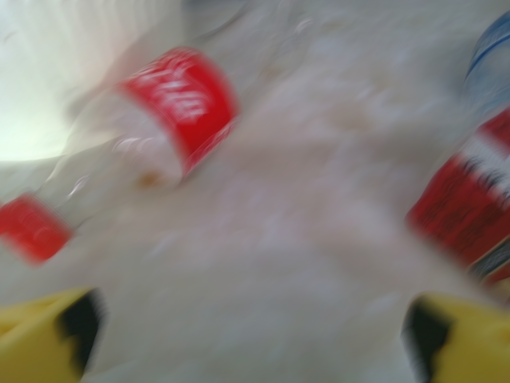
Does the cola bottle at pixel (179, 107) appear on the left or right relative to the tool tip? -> Left
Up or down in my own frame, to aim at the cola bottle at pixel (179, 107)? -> Up
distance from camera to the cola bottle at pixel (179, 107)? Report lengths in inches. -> 6.3 inches
